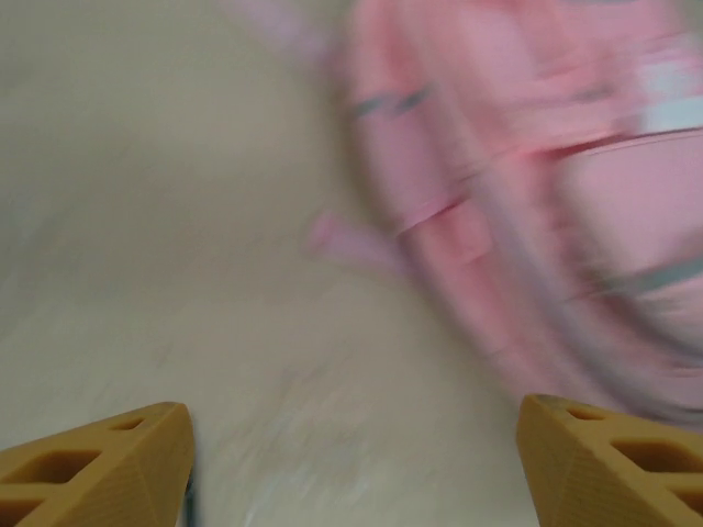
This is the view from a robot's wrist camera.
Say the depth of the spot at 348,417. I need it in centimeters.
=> 27.3 cm.
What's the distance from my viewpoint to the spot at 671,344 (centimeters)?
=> 23.2 cm.
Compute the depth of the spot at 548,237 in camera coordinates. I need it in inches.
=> 9.9 in.
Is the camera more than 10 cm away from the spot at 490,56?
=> Yes.
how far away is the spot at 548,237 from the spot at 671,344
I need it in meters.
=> 0.086 m.
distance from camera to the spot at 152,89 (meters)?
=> 0.301 m.
